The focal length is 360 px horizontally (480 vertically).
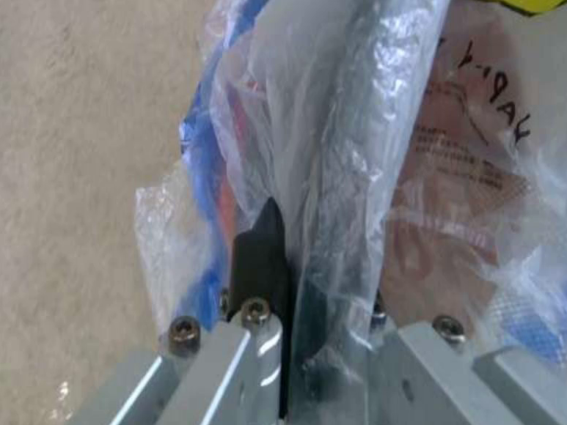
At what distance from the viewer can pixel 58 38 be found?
1.286 feet

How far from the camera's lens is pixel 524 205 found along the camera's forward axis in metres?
0.21

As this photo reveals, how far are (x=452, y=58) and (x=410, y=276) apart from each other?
9.7 centimetres

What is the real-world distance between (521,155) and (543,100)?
2.4 cm

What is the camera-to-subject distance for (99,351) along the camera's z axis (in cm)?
40.7

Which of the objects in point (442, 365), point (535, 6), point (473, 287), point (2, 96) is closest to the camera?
point (442, 365)

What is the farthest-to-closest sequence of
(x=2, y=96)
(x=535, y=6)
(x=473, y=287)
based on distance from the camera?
(x=2, y=96), (x=473, y=287), (x=535, y=6)

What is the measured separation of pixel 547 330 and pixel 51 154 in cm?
46.0

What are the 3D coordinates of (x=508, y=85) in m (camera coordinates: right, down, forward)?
(0.120, -0.051, 0.200)

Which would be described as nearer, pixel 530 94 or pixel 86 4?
pixel 530 94

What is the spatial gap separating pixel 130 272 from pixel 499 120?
1.262 feet

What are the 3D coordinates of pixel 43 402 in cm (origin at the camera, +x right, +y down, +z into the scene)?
(-28.0, 16.6, 38.8)

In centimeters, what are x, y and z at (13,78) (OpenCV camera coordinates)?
(-30.3, -11.3, 37.8)

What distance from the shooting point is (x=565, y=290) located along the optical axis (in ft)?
0.65

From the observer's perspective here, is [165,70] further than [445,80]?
Yes

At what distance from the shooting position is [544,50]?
184 mm

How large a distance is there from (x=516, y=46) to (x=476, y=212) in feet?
0.23

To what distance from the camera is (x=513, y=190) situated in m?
0.21

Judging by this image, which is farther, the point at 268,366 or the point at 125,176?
the point at 125,176

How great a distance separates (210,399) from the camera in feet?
0.22

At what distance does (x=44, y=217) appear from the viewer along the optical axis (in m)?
0.39

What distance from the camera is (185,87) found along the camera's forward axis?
0.44m

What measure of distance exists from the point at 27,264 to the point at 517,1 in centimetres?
46.8
